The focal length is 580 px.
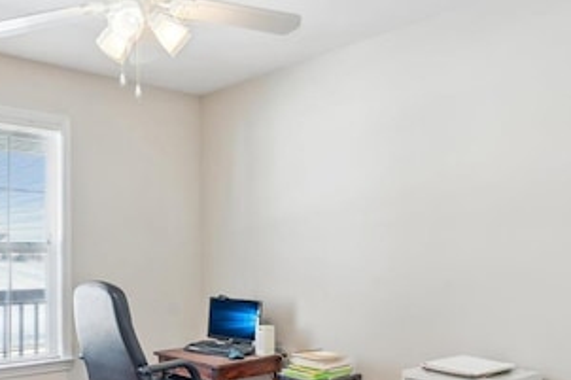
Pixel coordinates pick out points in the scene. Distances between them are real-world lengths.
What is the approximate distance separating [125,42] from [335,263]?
194 centimetres

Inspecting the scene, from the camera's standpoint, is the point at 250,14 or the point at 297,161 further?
the point at 297,161

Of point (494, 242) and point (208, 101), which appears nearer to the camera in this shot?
point (494, 242)

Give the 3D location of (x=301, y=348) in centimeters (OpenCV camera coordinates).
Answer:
(9, 102, 365)

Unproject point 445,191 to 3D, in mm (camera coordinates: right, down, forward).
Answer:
(780, 25, 3115)

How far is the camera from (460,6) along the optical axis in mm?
3125

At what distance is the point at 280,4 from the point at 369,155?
0.99 meters

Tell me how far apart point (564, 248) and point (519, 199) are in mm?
292

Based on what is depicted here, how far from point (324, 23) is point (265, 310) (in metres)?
1.85

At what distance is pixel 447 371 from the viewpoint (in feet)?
8.31

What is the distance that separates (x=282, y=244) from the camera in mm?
3814

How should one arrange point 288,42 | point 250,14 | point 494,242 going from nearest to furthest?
1. point 250,14
2. point 494,242
3. point 288,42

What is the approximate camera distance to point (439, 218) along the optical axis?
312cm

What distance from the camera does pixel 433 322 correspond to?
122 inches

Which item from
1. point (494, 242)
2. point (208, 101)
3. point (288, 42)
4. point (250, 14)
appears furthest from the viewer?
point (208, 101)

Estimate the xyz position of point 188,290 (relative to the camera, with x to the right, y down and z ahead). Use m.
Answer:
(-0.74, 0.75, 4.21)

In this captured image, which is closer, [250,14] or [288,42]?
[250,14]

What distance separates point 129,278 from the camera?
12.6ft

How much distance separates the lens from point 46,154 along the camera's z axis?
3.52 meters

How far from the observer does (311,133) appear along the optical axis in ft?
12.2

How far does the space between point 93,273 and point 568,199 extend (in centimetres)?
267

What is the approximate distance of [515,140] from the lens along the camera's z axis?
2.91 metres

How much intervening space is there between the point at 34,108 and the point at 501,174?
2632mm
